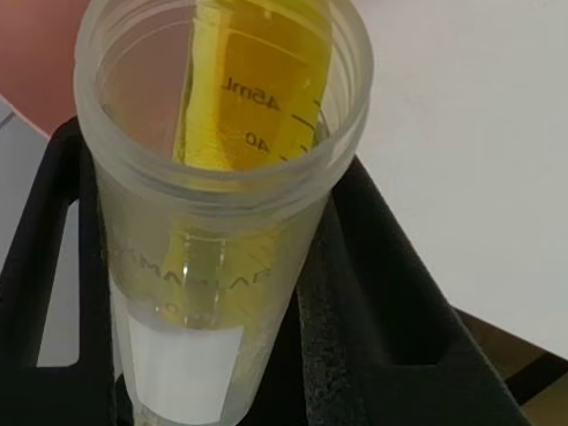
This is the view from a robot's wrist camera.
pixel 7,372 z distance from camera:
7.5 cm
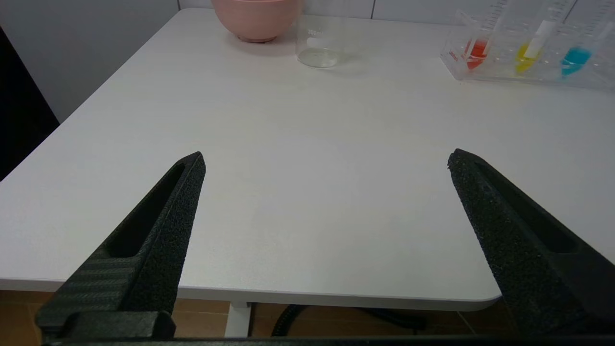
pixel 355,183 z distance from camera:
29.5 cm
